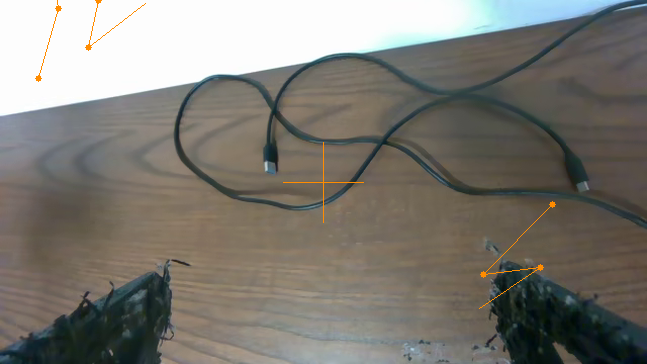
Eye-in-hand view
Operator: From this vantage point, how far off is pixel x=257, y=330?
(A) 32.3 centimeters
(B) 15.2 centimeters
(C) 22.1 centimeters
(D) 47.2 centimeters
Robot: A
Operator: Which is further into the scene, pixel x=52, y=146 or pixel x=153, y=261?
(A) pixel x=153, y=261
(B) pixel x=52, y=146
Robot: B
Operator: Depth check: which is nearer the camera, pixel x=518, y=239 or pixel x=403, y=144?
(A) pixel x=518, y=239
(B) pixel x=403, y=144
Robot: A
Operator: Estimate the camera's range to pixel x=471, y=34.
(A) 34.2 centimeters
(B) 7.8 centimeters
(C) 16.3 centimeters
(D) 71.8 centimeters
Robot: A
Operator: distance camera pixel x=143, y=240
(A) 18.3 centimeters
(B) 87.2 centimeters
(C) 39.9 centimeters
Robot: C
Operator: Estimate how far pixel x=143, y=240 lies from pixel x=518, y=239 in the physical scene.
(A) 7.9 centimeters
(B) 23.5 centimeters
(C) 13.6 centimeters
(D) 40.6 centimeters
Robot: D
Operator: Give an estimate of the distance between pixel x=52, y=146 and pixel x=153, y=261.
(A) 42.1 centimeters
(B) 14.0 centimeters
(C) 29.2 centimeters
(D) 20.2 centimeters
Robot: C
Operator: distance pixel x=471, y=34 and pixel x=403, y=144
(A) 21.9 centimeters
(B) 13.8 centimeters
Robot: B
